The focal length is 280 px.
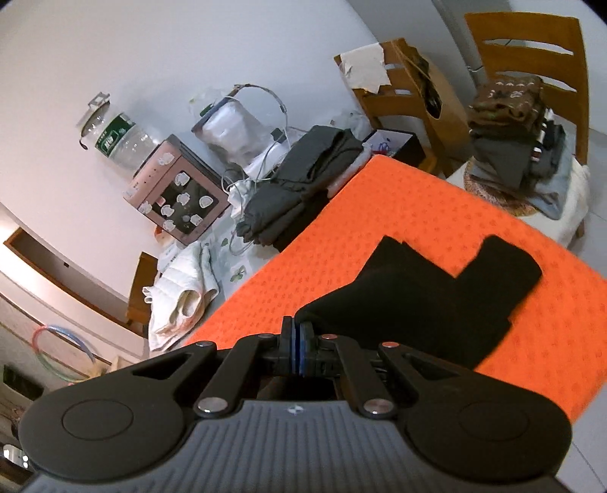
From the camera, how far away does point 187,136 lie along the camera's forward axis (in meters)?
1.05

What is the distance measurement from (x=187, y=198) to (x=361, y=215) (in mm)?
717

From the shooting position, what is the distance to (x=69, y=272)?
296.1 centimetres

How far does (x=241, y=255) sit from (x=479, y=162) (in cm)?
77.4

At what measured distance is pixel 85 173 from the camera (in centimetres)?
97.2

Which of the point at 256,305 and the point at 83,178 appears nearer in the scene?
the point at 256,305

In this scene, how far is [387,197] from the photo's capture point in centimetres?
51.1

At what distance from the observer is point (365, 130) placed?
3.844 feet

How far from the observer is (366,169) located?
1.966 ft

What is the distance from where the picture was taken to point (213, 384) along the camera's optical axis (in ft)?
0.21

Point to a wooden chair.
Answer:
(528, 55)

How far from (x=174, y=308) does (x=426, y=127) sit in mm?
1062

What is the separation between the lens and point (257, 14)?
868 millimetres

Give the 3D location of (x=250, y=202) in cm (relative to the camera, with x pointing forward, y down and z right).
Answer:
(68.4, -13.2, -11.4)

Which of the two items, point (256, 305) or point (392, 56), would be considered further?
point (392, 56)

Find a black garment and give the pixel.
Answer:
[428, 303]

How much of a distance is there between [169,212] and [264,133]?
46.3cm

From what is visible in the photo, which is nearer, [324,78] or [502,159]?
[502,159]

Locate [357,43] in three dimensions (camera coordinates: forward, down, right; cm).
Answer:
(105.9, -102.9, 29.0)
